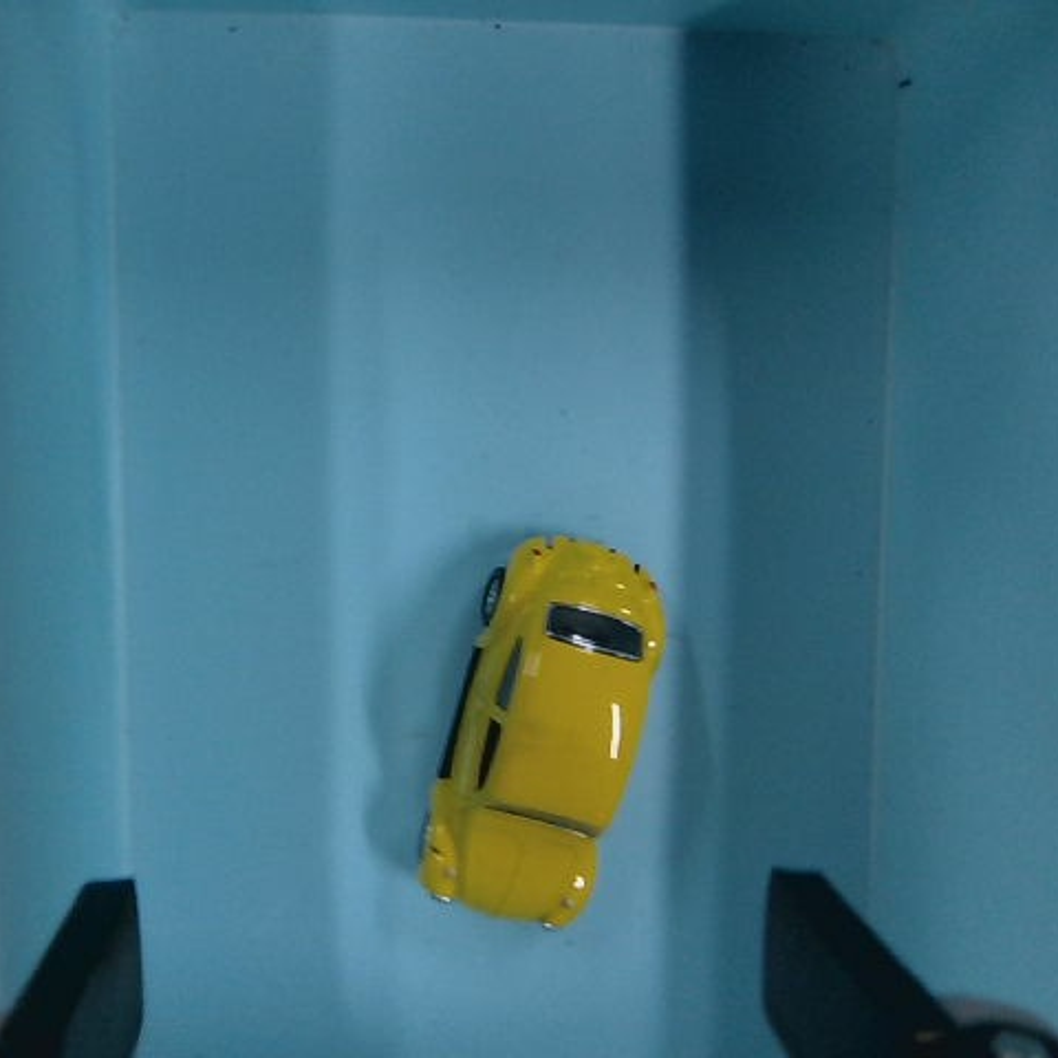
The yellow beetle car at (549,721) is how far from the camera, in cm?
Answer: 25.5
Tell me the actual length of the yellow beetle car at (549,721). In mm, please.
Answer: 102
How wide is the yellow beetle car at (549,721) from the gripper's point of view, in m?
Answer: 0.048
